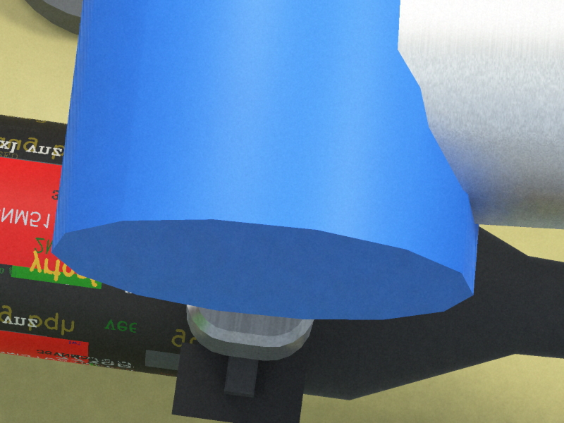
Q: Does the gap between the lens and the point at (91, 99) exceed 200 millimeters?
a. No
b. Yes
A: b
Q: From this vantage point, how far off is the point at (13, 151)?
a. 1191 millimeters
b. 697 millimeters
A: b
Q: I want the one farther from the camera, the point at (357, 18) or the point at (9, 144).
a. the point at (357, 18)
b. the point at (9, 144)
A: b
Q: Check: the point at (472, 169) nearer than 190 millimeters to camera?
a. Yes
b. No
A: b
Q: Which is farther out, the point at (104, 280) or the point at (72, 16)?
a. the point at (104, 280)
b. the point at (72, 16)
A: b
